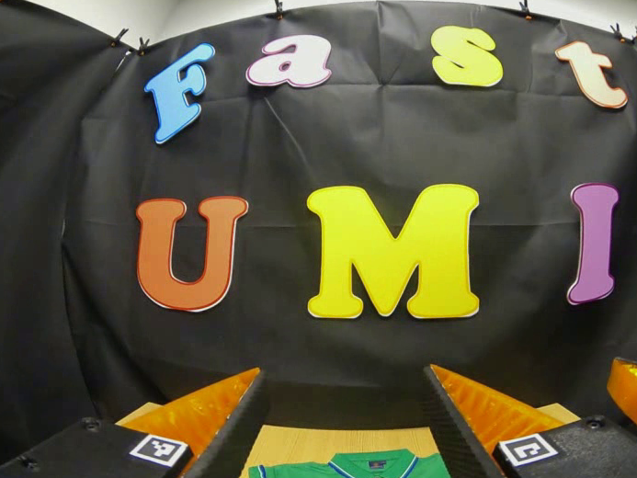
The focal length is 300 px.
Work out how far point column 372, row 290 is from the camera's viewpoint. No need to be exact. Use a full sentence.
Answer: The estimated depth of point column 372, row 290 from the camera is 539 mm.
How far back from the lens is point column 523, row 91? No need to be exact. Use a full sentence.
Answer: From the viewpoint of this photo, point column 523, row 91 is 496 mm away.
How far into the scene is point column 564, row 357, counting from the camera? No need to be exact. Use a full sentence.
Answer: Point column 564, row 357 lies at roughly 428 mm from the camera.
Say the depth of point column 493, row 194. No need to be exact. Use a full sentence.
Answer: The estimated depth of point column 493, row 194 from the camera is 513 mm.
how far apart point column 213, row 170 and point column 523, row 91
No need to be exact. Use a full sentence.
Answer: Measured point to point, point column 213, row 170 and point column 523, row 91 are 756 mm apart.
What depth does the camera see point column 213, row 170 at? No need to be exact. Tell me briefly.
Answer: The depth at point column 213, row 170 is 593 mm.
